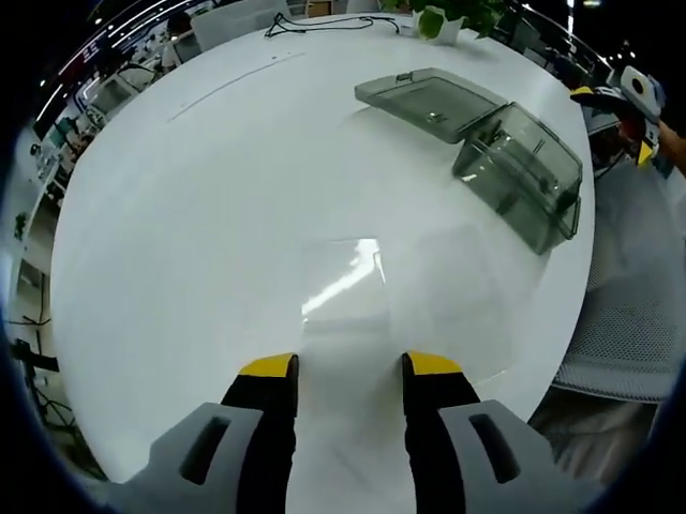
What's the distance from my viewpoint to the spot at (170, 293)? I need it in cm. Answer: 13.3 cm
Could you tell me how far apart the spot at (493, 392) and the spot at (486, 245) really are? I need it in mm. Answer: 107 mm
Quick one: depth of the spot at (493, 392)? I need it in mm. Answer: 108 mm
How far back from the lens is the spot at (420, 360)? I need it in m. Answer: 0.095 m
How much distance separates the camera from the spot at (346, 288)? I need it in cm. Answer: 13.6 cm
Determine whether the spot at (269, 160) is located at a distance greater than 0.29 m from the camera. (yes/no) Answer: No
